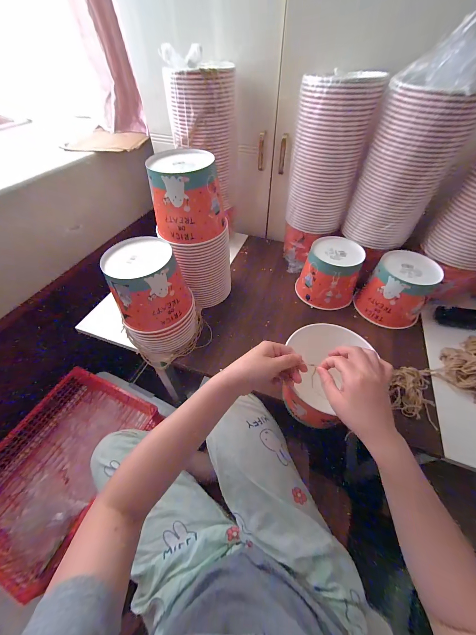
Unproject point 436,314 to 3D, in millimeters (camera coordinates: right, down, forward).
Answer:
(541, -9, 636)

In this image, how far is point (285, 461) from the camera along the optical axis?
17.46 inches

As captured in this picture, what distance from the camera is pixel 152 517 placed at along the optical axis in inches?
19.38

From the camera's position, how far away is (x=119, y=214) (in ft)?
3.291

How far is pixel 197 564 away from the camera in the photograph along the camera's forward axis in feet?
1.386

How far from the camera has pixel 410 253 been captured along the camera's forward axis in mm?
588

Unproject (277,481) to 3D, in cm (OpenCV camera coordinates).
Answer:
(7.0, 29.0, 41.5)

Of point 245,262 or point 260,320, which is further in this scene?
point 245,262

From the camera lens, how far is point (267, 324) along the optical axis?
2.090 ft

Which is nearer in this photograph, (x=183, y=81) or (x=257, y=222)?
(x=183, y=81)

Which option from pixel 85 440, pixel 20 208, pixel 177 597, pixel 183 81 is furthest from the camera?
pixel 85 440

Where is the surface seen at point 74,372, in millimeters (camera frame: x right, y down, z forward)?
(-631, 214, 905)

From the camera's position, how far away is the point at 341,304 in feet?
2.141

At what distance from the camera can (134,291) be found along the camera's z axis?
43.9 cm

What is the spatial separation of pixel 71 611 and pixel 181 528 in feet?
1.056

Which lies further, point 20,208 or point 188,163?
point 20,208

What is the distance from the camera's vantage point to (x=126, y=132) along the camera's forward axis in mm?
1014

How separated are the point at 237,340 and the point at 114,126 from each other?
3.584 feet

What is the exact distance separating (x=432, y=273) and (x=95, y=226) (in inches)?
44.69

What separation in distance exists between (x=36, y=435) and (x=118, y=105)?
4.291 ft

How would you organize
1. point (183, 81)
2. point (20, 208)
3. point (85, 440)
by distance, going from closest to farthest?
point (183, 81), point (20, 208), point (85, 440)

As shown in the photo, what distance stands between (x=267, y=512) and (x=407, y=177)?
0.686 meters

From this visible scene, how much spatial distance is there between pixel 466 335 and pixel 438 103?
1.696 ft
